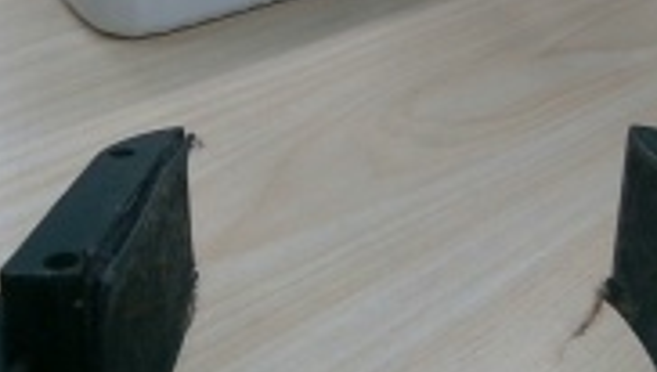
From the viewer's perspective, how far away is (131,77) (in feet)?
0.850

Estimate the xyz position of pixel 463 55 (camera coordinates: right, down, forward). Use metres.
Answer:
(0.050, -0.048, 0.283)

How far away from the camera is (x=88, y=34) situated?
0.278 meters

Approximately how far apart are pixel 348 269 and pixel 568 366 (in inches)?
2.26

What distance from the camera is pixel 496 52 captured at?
28.6cm

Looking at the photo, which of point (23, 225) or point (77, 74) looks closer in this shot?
point (23, 225)

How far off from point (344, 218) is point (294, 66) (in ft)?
0.251

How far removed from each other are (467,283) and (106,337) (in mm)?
139

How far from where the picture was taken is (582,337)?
18.9cm

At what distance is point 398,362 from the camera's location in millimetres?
180

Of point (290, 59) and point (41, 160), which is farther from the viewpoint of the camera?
point (290, 59)

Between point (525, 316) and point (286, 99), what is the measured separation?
0.106m

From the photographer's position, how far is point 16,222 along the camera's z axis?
206 millimetres

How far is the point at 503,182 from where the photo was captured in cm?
23.0

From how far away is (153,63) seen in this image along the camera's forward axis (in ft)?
0.877

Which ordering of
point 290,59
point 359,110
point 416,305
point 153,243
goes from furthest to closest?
1. point 290,59
2. point 359,110
3. point 416,305
4. point 153,243

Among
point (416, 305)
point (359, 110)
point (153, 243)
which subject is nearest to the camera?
point (153, 243)

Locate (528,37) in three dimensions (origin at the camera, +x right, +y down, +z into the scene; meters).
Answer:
(0.077, -0.057, 0.297)

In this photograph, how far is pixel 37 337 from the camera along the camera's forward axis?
71mm

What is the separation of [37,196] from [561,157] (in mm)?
153

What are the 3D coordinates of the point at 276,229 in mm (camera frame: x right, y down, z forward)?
(-14, 11, 210)
